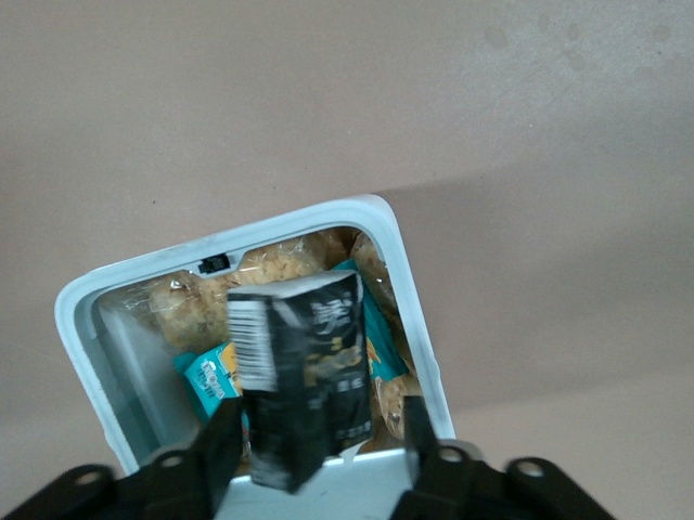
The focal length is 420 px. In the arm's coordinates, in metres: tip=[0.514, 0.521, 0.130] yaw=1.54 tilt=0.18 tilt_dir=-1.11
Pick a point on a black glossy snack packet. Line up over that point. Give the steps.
Black glossy snack packet: pixel (301, 379)
Where the gripper would land: (322, 414)
Offset right in the image: about -0.003 m
Offset up in the image: about 0.024 m
Image right, in the arm's axes = (cos(yaw), sin(yaw)) = (cos(1.54), sin(1.54)) = (0.031, 1.000)
Image up, in the arm's axes = (-sin(yaw), cos(yaw)) = (-1.000, 0.031)
Move = offset right * image right + offset up * image up = -0.003 * (0.031, 1.000) + 0.024 * (-1.000, 0.031) = (-0.024, -0.002) m
Target = tip + move = (0.514, 0.521) + (-0.024, -0.002) = (0.490, 0.519) m
Length of the move = sqrt((-0.024)^2 + (-0.002)^2) = 0.024 m
Lined up to begin with (within 0.02 m)? 0.024 >= 0.02, so no
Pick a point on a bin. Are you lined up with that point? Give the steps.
Bin: pixel (78, 325)
Where the gripper would land: (322, 414)
Offset right in the image: about -0.104 m
Offset up in the image: about 0.032 m
Image right, in the arm's axes = (cos(yaw), sin(yaw)) = (cos(1.54), sin(1.54)) = (0.031, 1.000)
Image up, in the arm's axes = (-sin(yaw), cos(yaw)) = (-1.000, 0.031)
Move = offset right * image right + offset up * image up = -0.104 * (0.031, 1.000) + 0.032 * (-1.000, 0.031) = (-0.035, -0.103) m
Target = tip + move = (0.514, 0.521) + (-0.035, -0.103) = (0.479, 0.418) m
Length of the move = sqrt((-0.035)^2 + (-0.103)^2) = 0.109 m
Lined up (within 0.02 m)? 0.109 >= 0.02, so no
